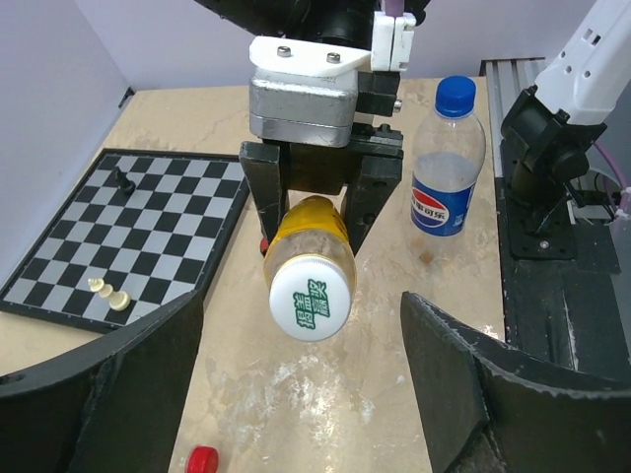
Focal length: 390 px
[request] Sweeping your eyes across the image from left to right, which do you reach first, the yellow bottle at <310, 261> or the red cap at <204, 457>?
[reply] The red cap.
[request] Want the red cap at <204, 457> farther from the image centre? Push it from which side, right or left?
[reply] Right.
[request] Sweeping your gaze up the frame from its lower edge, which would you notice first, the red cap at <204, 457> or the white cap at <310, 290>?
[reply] The red cap.
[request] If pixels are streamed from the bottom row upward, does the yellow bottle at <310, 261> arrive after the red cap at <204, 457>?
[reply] Yes.
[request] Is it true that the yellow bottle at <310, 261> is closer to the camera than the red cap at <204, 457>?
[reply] Yes.
